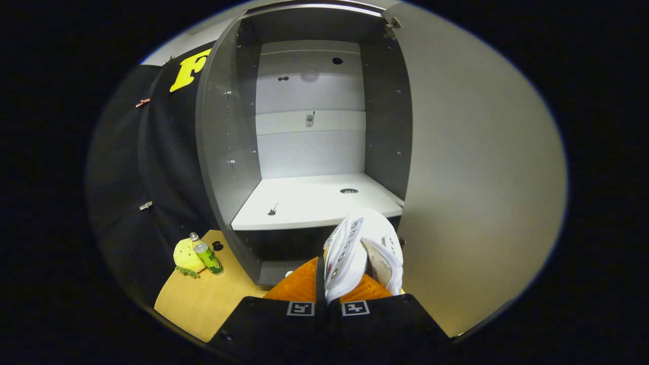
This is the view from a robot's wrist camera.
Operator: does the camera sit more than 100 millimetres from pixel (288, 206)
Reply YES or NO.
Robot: YES
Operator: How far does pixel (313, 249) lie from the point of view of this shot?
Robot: 43.9 centimetres
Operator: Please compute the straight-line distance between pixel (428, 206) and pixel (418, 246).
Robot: 9.1 centimetres
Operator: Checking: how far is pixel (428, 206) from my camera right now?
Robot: 23.5 centimetres
